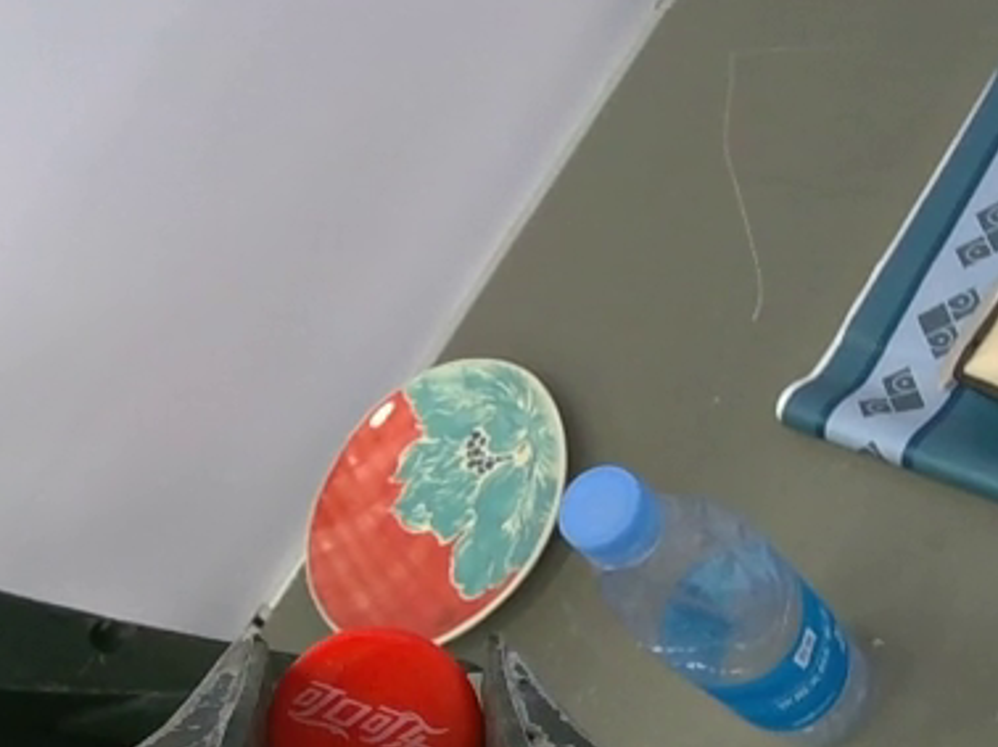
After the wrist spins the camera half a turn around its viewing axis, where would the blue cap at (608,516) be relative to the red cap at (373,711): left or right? left
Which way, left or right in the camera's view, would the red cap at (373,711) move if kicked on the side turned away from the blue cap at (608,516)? right
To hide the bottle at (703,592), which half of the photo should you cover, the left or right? right
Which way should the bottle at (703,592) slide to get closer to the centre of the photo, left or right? left
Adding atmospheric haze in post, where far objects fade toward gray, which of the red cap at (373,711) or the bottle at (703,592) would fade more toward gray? the bottle
